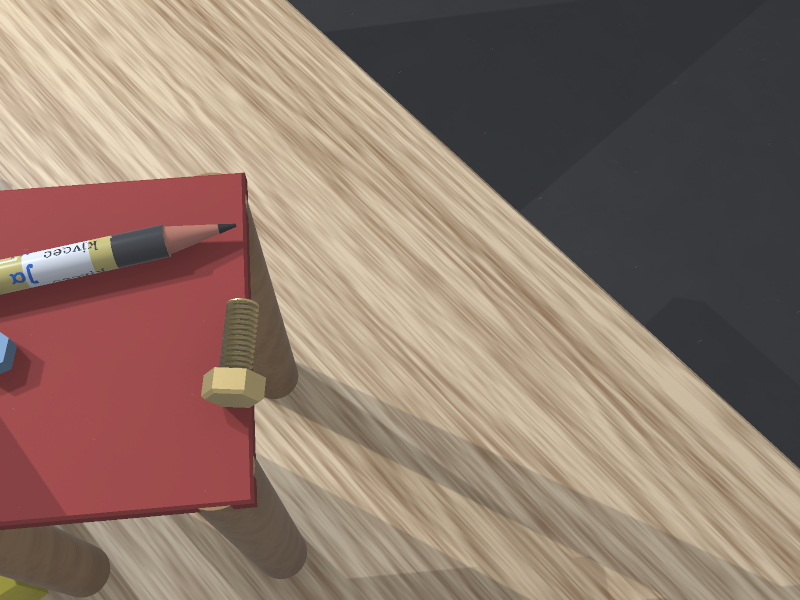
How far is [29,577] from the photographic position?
1.143 ft

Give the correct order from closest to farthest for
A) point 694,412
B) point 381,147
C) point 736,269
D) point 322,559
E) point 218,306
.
point 218,306
point 322,559
point 694,412
point 381,147
point 736,269

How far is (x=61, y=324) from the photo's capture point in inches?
10.95

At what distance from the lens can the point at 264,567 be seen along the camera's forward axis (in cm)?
38.3

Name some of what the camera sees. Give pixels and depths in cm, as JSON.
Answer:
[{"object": "bolt", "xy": [236, 360], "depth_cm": 26.1}]

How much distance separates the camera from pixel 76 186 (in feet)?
0.97

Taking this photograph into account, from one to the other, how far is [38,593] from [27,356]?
185 mm

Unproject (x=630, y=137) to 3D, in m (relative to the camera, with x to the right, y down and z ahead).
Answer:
(0.327, -0.230, 1.301)

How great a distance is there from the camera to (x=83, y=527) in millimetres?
431

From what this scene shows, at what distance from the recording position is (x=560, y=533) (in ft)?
1.42

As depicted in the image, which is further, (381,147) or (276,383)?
(381,147)

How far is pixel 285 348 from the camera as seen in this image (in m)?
0.41

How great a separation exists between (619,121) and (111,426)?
3.790 feet

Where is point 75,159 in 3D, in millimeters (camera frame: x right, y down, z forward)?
(-180, -78, 508)

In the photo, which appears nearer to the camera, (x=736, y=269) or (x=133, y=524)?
(x=133, y=524)

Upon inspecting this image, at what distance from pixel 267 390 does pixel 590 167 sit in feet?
3.05

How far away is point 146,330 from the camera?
278mm

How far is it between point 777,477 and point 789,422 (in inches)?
30.06
